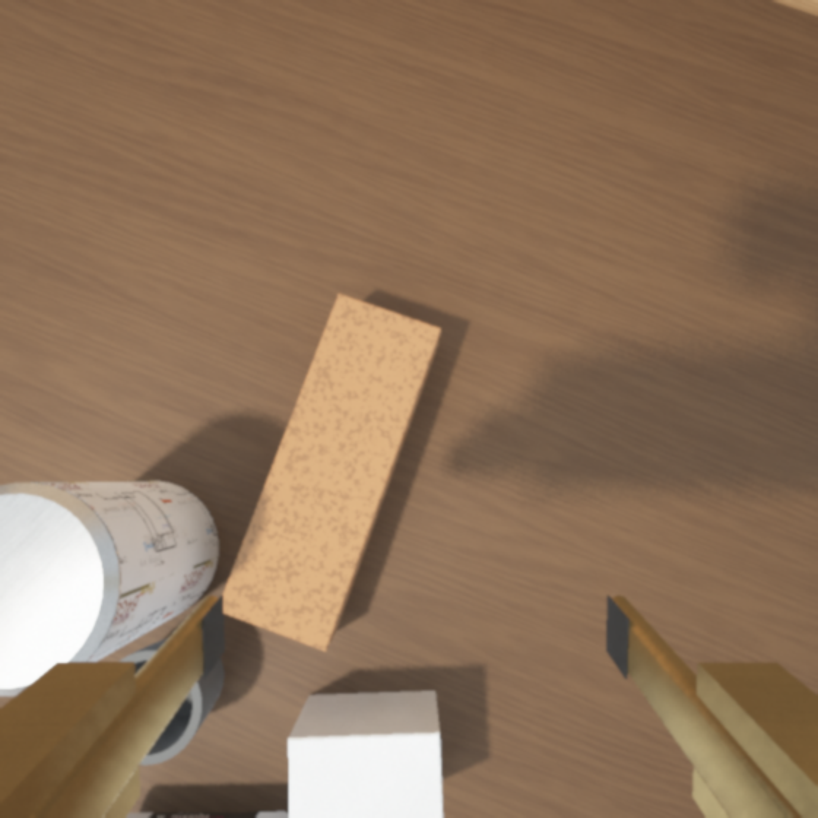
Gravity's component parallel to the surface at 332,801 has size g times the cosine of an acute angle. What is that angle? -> 90°
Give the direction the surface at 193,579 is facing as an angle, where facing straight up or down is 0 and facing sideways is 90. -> 90°
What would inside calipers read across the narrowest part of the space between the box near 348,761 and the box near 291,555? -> 31 millimeters
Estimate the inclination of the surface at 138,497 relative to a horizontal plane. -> 90°
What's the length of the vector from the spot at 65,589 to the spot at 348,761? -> 139 millimeters
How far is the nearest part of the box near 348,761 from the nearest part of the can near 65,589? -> 78 millimeters
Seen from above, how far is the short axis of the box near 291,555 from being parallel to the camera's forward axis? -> 70°
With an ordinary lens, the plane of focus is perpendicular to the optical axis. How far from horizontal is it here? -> 7°
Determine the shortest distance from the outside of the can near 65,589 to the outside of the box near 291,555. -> 16 millimeters
